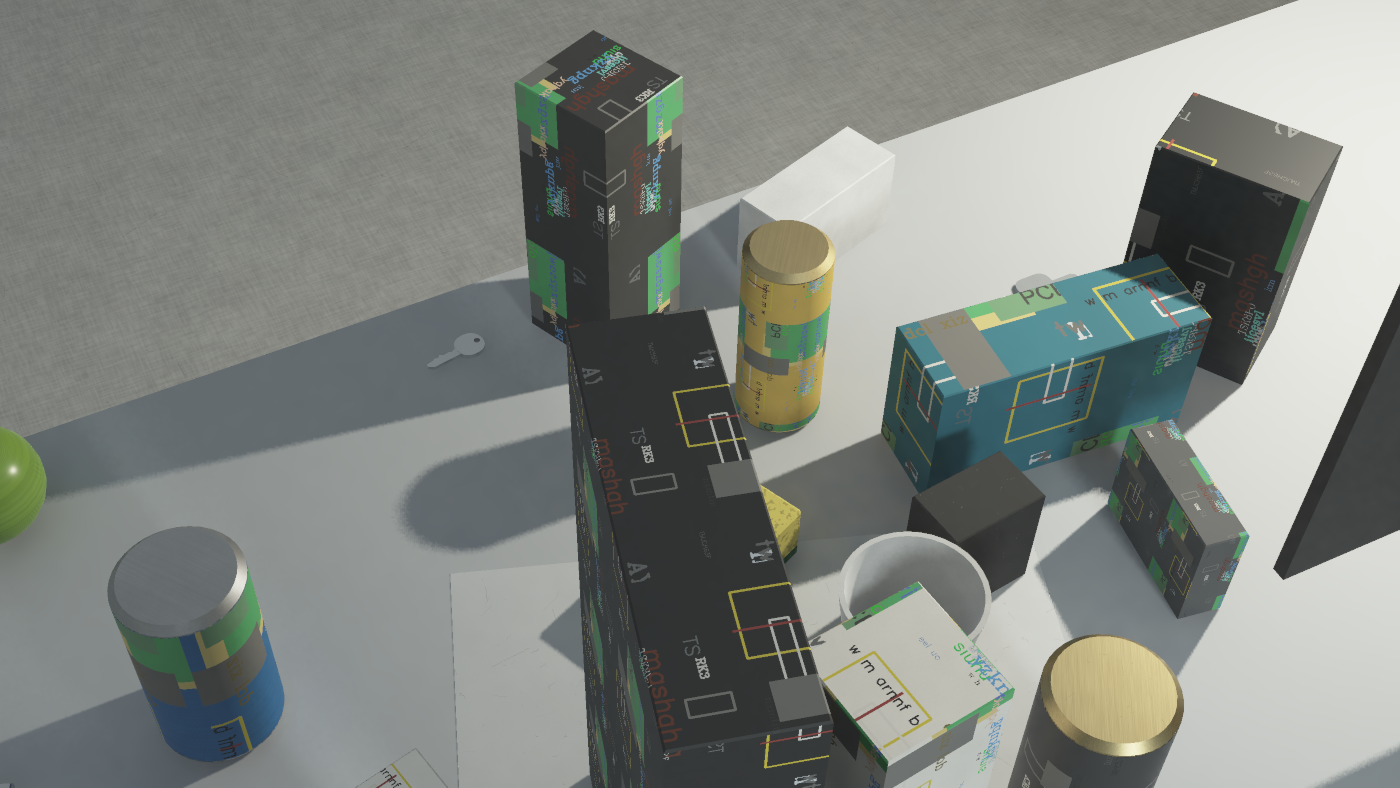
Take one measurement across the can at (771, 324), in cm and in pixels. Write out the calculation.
True size ≈ 5.2 cm
Edges: (738, 323), (827, 328)
Size in pixels = √((827 - 738)² + (328 - 323)²) = 89 px
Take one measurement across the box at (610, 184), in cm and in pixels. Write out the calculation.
True size ≈ 9.4 cm
Edges: (522, 191), (680, 180)
Size in pixels = √((680 - 522)² + (191 - 180)²) = 158 px
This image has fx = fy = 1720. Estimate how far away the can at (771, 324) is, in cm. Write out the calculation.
Distance = focal length · true size / size in pixels = 1720 · 5.2 / 89 = 100.5 cm
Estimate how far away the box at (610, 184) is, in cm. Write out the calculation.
Distance = focal length · true size / size in pixels = 1720 · 9.4 / 158 = 102.3 cm
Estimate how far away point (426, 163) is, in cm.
222.0
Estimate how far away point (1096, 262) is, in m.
1.167
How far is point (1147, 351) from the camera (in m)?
0.999
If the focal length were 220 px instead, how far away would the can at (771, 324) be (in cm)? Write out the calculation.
Distance = focal length · true size / size in pixels = 220 · 5.2 / 89 = 12.9 cm
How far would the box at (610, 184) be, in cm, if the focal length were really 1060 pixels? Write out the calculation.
Distance = focal length · true size / size in pixels = 1060 · 9.4 / 158 = 63.1 cm
